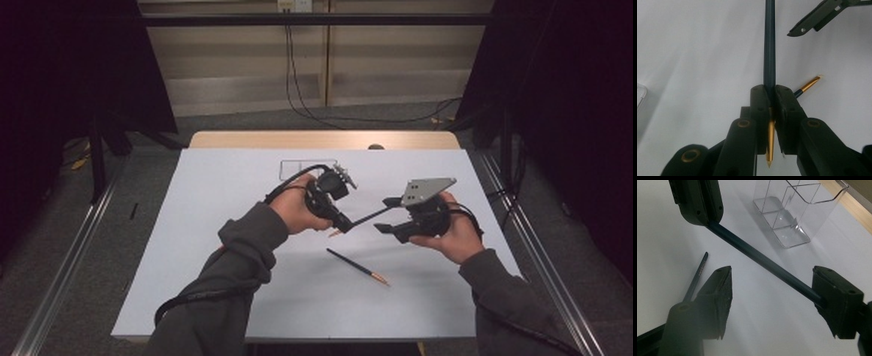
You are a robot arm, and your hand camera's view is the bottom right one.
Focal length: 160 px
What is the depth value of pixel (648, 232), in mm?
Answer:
About 227 millimetres.
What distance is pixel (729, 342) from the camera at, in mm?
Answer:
About 170 millimetres.
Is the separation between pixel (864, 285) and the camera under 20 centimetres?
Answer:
No.
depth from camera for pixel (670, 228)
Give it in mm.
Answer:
About 238 millimetres.
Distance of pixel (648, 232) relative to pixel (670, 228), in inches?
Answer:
About 1.1 inches.
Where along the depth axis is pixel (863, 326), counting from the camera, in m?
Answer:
About 0.065 metres.
